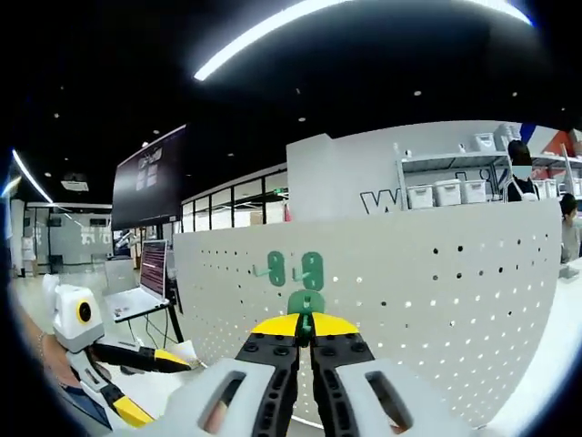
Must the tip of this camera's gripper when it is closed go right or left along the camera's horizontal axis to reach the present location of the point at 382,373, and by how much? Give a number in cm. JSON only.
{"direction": "right", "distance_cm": 1.6}

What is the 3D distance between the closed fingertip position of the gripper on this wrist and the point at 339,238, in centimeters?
8.3

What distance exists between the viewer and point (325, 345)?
0.069 metres

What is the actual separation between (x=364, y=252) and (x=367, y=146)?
109.94 inches

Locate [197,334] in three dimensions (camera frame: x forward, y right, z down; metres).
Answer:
(0.366, -0.257, 0.273)

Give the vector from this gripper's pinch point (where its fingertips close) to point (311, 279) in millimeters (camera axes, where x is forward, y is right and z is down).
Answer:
(84, -1, 7)

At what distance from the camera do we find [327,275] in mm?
202

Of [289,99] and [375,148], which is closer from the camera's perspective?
[289,99]

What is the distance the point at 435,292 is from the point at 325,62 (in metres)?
2.279

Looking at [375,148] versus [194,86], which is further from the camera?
[375,148]

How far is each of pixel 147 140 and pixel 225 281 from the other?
3.466m

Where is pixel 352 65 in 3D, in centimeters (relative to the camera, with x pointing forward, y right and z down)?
(152.9, 55.3, -174.4)

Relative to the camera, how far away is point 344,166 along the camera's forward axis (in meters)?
2.723

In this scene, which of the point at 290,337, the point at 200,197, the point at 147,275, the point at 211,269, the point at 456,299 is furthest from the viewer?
the point at 200,197

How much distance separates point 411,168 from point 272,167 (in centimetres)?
276.6

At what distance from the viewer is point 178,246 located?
391 millimetres

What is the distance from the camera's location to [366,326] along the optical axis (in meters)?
0.178

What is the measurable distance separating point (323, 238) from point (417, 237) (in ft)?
0.322

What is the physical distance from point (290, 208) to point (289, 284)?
2.749m

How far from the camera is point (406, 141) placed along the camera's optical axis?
2.251m

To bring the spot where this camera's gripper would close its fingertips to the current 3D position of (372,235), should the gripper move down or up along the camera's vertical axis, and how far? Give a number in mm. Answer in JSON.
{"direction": "up", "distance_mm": 44}

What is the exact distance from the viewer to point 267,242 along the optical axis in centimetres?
24.3

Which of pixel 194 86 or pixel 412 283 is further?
pixel 194 86

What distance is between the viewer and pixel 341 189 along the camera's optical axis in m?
2.730

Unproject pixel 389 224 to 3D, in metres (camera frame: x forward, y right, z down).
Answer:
(0.170, 0.083, 0.001)

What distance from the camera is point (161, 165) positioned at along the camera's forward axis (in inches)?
21.68

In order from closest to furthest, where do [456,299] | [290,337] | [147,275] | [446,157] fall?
[290,337]
[456,299]
[147,275]
[446,157]
